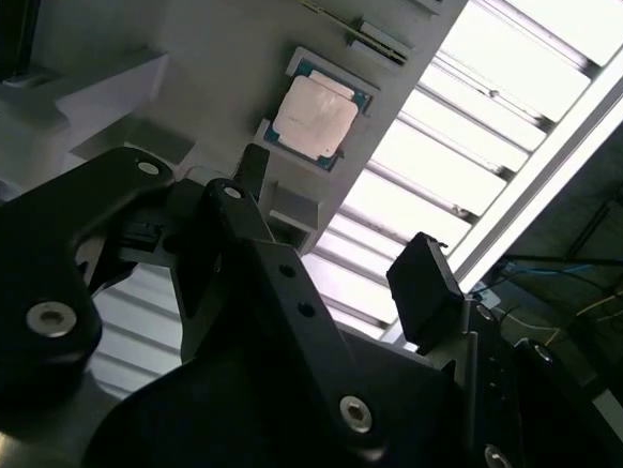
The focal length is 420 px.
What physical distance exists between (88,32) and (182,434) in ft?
0.88

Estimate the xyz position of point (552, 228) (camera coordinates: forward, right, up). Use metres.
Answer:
(1.242, 0.712, 0.016)

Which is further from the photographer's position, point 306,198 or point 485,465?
point 306,198

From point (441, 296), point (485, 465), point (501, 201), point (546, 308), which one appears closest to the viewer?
point (485, 465)

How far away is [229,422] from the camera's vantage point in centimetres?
6.3

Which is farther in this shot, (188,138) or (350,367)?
(188,138)

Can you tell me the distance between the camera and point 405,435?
0.07m

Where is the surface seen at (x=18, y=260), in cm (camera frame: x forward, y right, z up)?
(6.4, -4.5, -0.4)

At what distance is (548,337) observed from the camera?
4.741 ft

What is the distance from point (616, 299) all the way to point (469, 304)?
1568 millimetres

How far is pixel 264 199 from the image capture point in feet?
0.98

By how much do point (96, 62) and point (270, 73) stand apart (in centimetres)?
10.7

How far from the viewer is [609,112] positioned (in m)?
0.27

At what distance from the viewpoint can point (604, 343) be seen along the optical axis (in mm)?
1457

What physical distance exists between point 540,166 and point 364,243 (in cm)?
13.5

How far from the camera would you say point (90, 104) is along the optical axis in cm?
17.8

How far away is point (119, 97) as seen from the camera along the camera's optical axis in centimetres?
21.0

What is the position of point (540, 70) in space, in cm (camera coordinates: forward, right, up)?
(26.2, 14.3, 10.3)

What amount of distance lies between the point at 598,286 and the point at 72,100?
1.55 metres

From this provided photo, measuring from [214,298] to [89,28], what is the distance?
0.23 metres

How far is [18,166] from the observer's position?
0.469 ft

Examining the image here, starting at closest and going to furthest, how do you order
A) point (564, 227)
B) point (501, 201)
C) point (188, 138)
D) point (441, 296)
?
point (441, 296), point (188, 138), point (501, 201), point (564, 227)

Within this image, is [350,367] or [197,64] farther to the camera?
[197,64]
